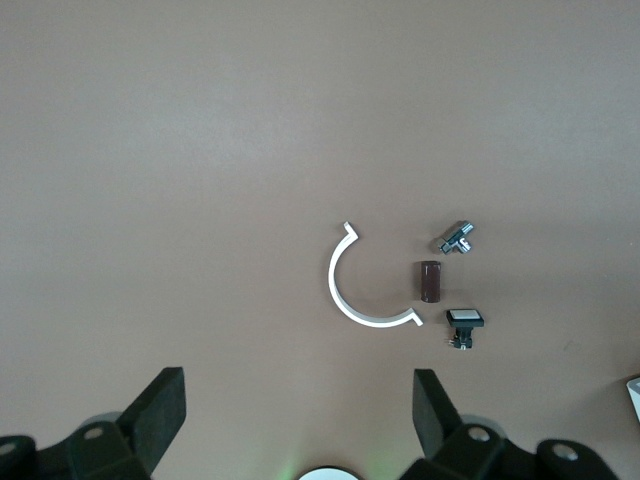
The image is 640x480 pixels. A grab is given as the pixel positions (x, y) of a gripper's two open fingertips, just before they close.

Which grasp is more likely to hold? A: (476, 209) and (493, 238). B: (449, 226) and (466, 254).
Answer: B

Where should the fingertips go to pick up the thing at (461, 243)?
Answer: [[446, 226], [468, 255]]

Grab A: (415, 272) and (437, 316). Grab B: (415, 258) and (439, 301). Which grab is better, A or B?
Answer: B

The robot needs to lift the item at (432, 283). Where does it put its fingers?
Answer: [[413, 280], [444, 279]]

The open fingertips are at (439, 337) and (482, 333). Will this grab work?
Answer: Yes

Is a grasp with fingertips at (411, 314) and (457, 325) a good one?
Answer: No

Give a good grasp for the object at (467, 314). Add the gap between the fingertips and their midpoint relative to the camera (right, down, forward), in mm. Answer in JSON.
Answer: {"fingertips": [[434, 321], [491, 316]], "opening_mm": 90, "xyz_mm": [223, 120, 618]}

